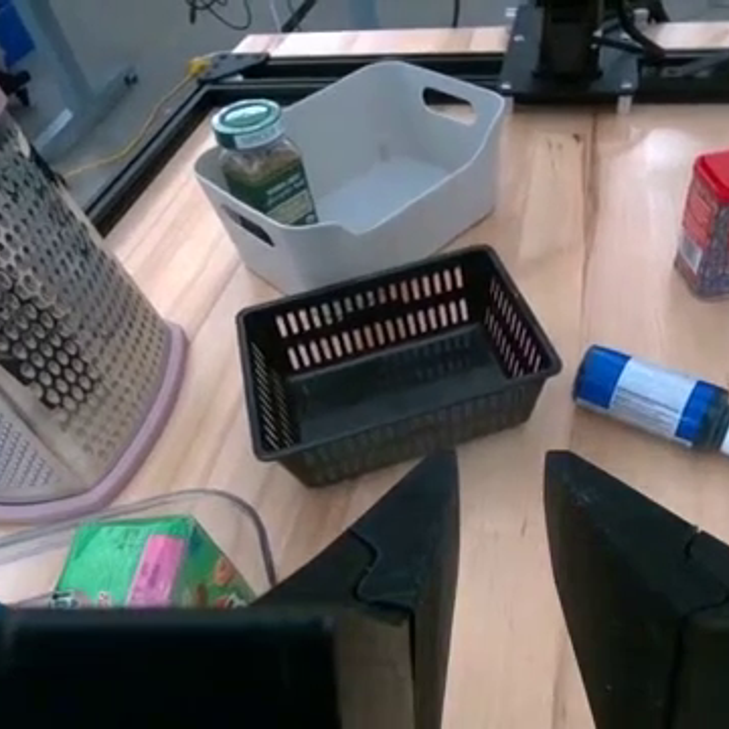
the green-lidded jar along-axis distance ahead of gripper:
352 mm
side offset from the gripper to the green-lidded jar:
left by 131 mm
